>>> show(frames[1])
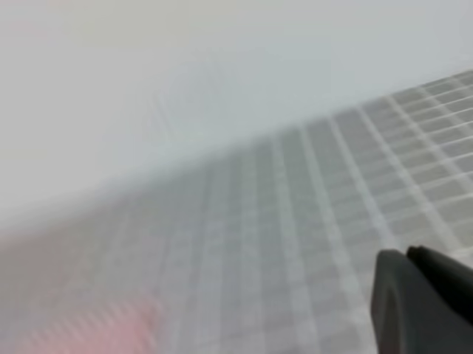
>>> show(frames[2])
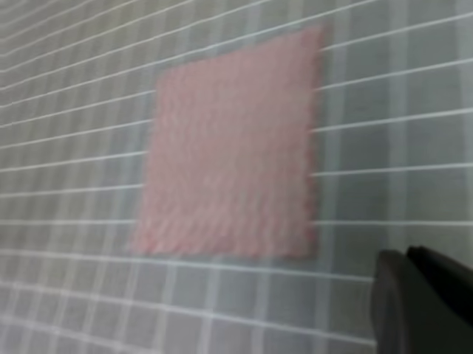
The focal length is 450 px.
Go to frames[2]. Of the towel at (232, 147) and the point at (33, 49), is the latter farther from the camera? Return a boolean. True
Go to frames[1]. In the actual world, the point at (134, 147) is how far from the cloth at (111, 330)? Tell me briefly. I get 264 millimeters.
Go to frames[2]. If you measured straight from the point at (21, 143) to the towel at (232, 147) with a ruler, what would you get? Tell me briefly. They're about 408 millimeters apart.
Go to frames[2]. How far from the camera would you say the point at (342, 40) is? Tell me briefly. I'd say 373 millimeters.
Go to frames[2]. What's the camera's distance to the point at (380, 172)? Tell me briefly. About 313 millimeters.
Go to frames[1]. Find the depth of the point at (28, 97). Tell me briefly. Depth: 582 millimeters.
